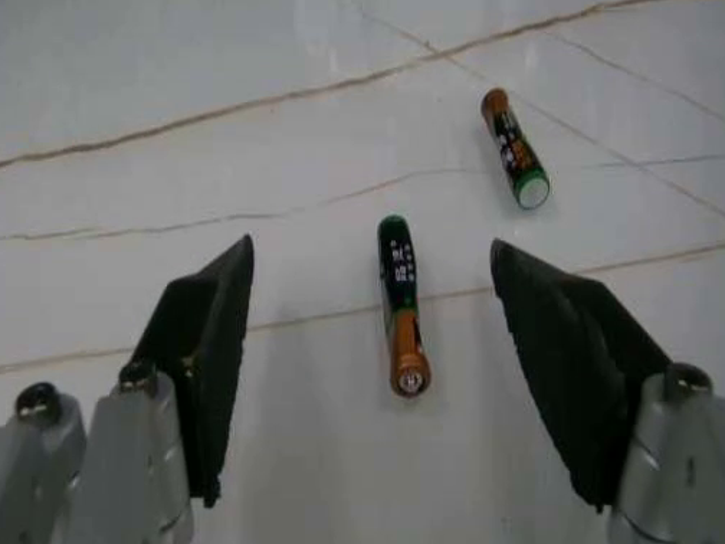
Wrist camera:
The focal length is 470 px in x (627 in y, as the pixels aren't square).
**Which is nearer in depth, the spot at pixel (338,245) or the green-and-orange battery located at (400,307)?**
the green-and-orange battery located at (400,307)

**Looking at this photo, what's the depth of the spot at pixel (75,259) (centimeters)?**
around 15.6 centimeters

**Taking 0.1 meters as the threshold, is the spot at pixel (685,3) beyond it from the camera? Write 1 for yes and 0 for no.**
1

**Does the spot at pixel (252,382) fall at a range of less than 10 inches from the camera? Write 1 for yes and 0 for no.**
1

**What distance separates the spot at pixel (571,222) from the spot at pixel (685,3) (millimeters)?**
around 131 millimeters

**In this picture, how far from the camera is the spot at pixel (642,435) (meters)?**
around 0.077 meters

